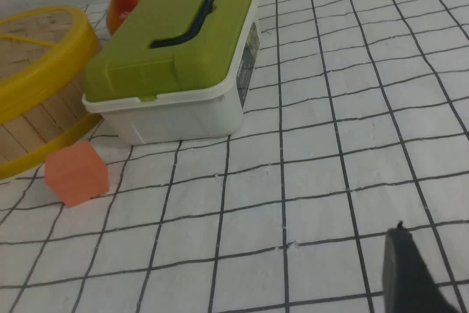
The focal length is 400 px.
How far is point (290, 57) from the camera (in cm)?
46.9
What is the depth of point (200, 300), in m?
0.264
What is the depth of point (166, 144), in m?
0.398
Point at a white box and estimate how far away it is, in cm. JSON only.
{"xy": [175, 115], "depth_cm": 35.3}
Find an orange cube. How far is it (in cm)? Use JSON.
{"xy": [76, 172], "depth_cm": 33.2}
